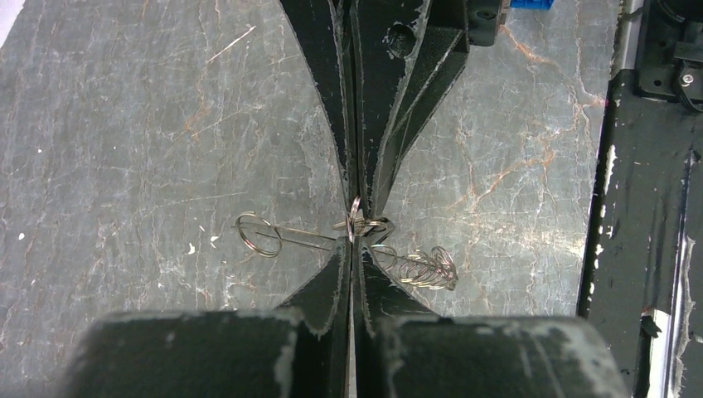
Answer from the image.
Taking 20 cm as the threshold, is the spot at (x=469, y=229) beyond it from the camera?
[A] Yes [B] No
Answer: A
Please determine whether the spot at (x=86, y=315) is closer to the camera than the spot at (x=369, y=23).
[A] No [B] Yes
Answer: A
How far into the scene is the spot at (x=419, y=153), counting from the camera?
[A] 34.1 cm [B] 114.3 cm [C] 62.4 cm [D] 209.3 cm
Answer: A
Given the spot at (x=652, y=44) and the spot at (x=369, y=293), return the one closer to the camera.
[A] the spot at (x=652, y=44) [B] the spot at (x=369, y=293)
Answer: B
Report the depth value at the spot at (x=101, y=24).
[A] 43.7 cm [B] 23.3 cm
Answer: A
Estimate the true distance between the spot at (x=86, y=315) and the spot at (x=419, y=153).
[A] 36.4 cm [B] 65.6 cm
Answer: A
